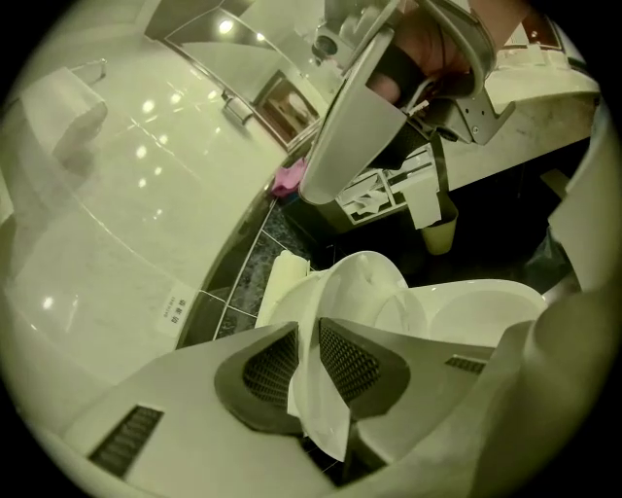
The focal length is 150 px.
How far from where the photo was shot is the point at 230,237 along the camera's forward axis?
1.106 feet

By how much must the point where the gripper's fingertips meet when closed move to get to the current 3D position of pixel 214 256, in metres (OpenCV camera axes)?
(-0.218, -0.034, 0.183)

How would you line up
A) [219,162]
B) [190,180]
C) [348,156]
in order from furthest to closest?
[219,162] → [190,180] → [348,156]

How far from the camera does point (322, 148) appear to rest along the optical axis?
7.1 centimetres

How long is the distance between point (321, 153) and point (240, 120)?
0.617 m

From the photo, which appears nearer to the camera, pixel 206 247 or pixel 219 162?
pixel 206 247

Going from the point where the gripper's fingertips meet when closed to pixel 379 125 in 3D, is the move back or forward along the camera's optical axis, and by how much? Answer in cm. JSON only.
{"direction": "back", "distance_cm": 5.4}

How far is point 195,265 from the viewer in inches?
10.12

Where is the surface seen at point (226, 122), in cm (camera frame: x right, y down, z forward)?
(-30.3, -46.2, 40.2)

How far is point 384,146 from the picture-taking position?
0.064 m

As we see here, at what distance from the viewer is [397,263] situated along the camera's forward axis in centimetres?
89.1

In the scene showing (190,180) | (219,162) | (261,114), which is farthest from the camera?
(261,114)

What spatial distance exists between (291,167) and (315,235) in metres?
0.288

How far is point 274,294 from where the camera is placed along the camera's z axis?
326 millimetres

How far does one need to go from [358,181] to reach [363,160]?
0.360 meters

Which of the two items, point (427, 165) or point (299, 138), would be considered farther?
point (299, 138)

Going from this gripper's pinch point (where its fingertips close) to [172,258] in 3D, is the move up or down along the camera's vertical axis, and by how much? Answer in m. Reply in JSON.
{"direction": "up", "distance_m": 0.033}

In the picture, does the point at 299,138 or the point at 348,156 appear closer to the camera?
the point at 348,156

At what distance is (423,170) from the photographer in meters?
0.317

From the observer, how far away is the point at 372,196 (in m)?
0.413

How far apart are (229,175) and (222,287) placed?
0.313m

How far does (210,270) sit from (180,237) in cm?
9.3

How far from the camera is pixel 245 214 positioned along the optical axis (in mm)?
389

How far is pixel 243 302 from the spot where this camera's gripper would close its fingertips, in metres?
0.272

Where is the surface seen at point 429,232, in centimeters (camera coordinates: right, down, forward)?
(60.0, -7.3, 61.9)

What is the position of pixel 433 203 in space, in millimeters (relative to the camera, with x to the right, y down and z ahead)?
(396, -139, 377)

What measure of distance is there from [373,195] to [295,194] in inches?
9.68
